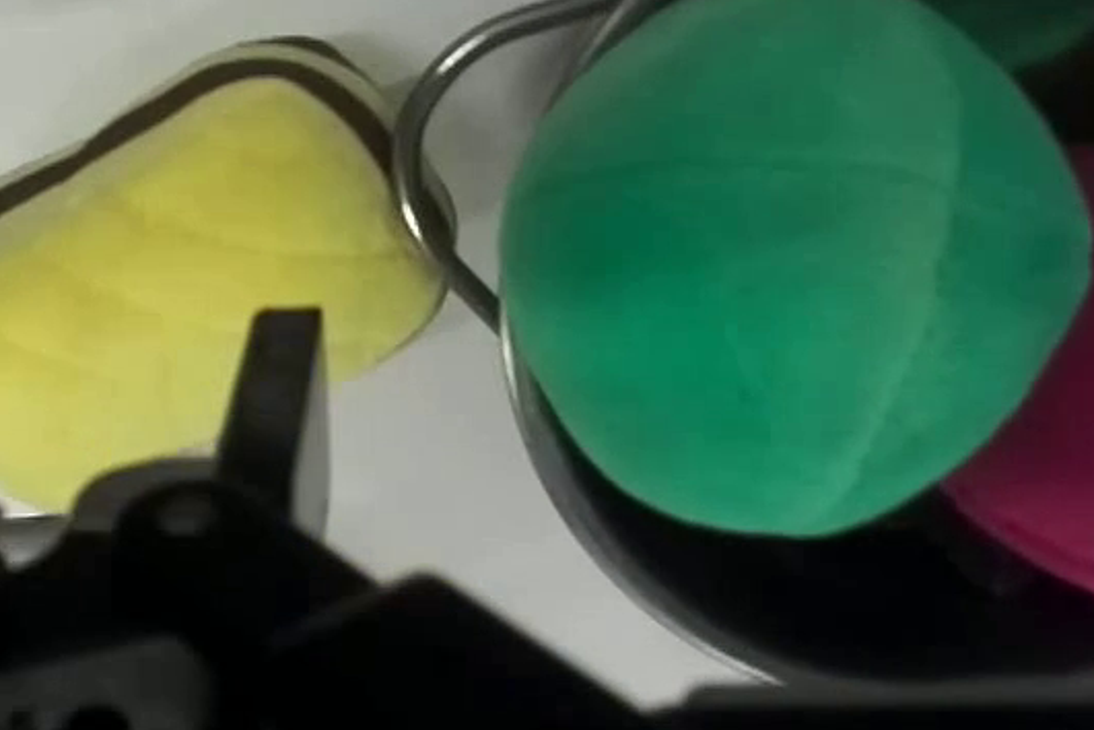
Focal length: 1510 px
Would the test x > width / 2 evaluate to true for the yellow plush near x=66, y=300?

no

If air were blown at the green plush ball near x=798, y=213 from the outside inward toward the photo's middle, which way would the green plush ball near x=798, y=213 be pushed, left or right?

left

If the yellow plush near x=66, y=300 tows the green plush ball near x=798, y=213 behind it, which way is the pair heading in the image, left or right?

left

